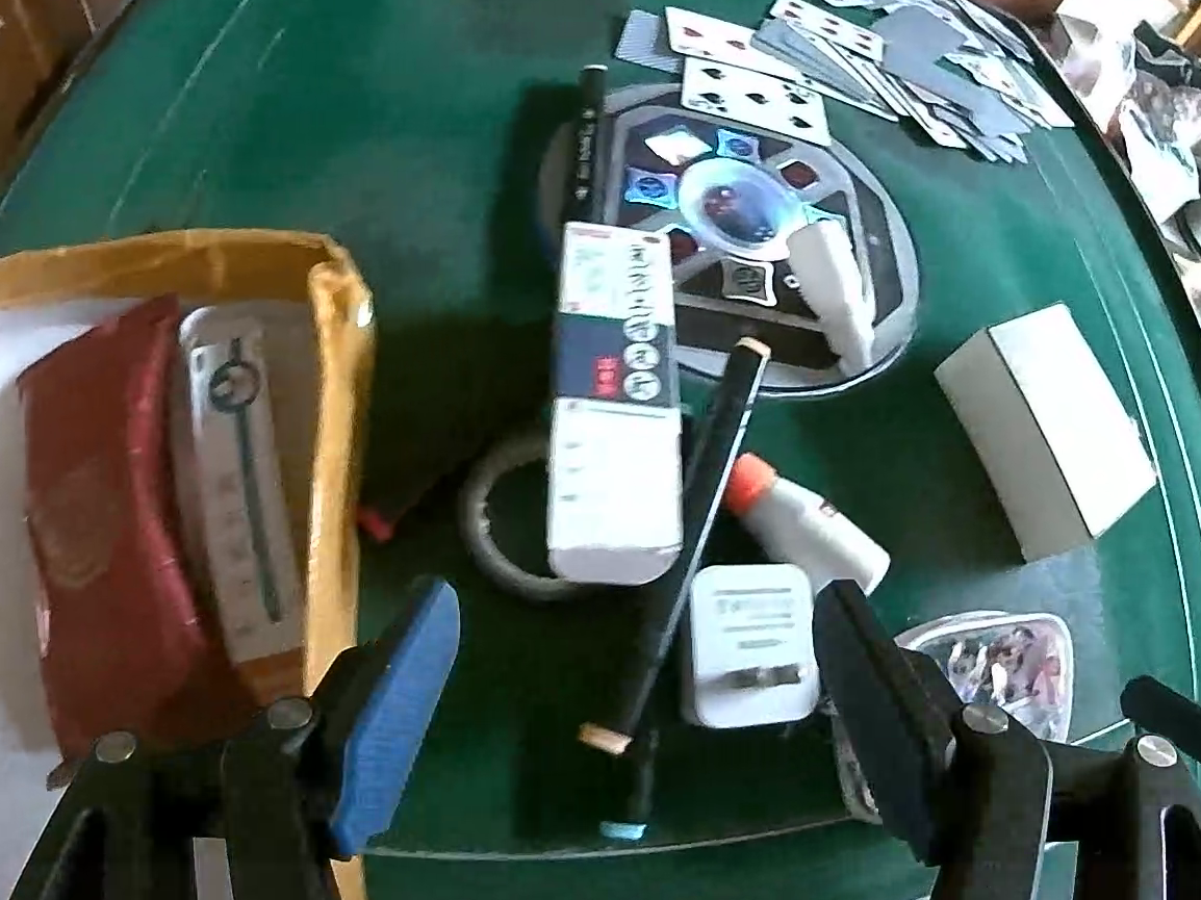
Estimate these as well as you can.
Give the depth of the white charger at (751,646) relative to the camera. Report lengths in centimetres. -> about 18.6 cm
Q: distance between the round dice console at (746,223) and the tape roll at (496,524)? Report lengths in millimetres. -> about 181 mm
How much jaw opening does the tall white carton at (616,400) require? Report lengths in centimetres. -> about 3.6 cm
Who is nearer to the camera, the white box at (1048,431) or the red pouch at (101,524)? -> the red pouch
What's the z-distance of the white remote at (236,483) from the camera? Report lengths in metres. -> about 0.175 m
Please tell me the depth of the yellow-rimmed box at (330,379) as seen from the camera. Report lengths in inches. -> about 6.7 in
